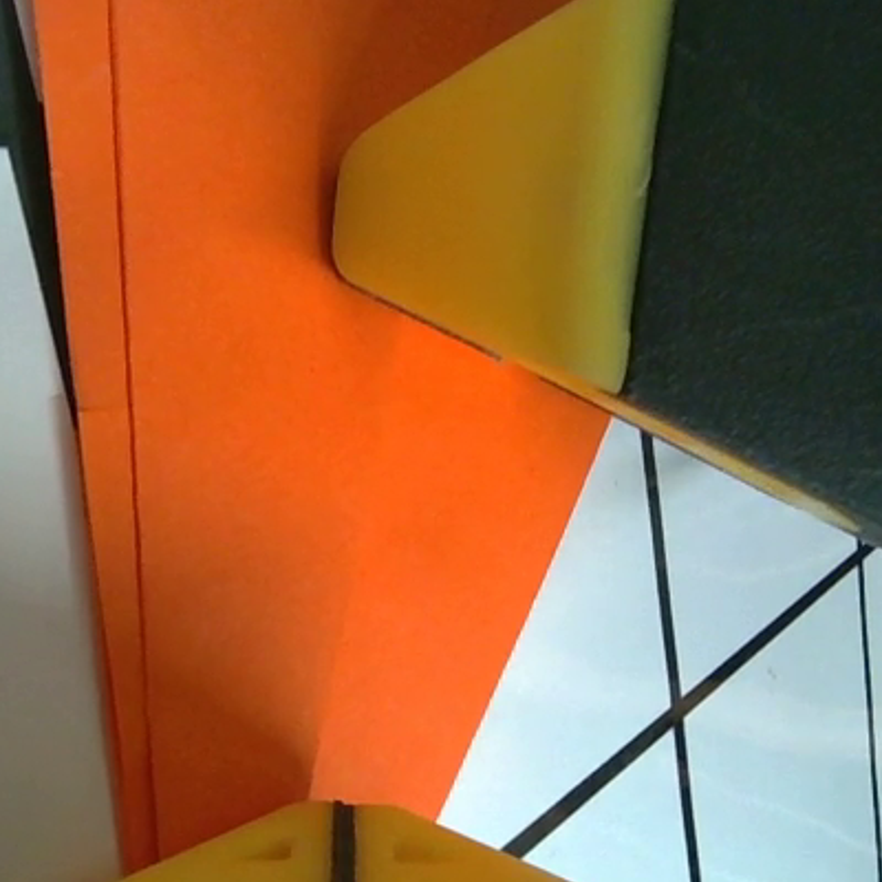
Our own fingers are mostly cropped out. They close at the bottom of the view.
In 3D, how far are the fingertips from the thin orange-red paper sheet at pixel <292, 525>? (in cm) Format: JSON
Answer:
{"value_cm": 3.5}
